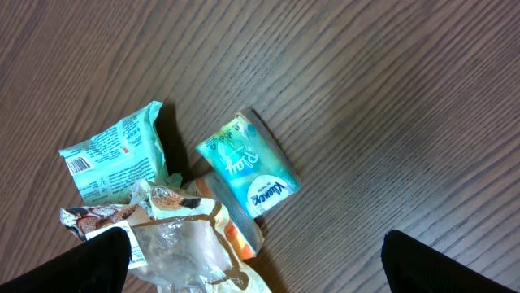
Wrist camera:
Sweeping the gripper from the image's left edge toward its right edge, which object does it meet first, the teal-and-white wrapper or the teal tissue pack? Format: JSON
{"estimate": "the teal-and-white wrapper"}

Leave the rightmost of the two items and take the other. Which one gets taken, the teal-and-white wrapper or the teal tissue pack? Format: JSON
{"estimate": "the teal-and-white wrapper"}

